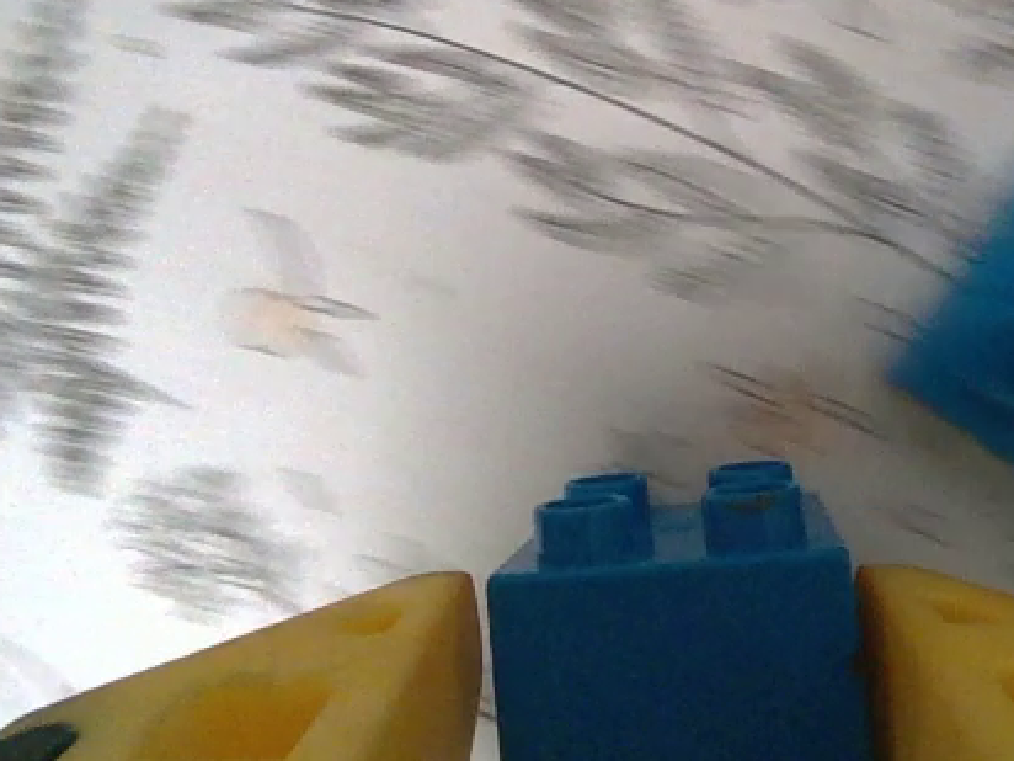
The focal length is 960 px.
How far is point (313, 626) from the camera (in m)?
0.078
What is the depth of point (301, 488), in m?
0.117
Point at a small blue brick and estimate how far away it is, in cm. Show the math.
Pixel: (685, 685)
Endpoints: (492, 679), (858, 649)
Span in the image = √((858 − 492)² + (679 − 649)²) = 367 px
True span ≈ 3.1 cm
Depth = focal length × true span ÷ span in the image = 960 × 3.1 ÷ 367 = 8.1 cm
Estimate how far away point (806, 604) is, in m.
0.079
